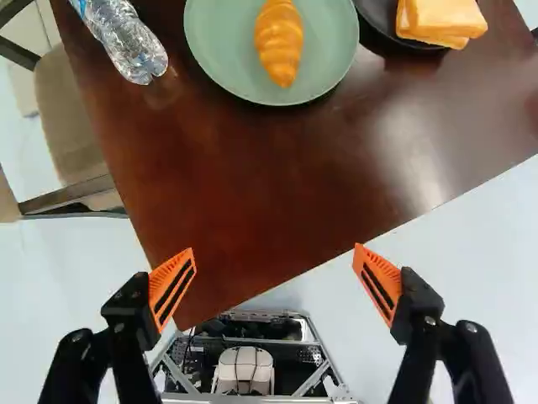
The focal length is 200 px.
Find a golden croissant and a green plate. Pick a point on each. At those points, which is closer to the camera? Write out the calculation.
Golden croissant: at (280, 43), depth ~ 26.1 cm
Green plate: at (332, 50), depth ~ 30.2 cm
Depths: 26.1 < 30.2
Closer to the camera: golden croissant
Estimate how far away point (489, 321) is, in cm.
107.1
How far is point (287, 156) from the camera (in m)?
0.30
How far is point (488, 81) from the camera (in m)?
0.33
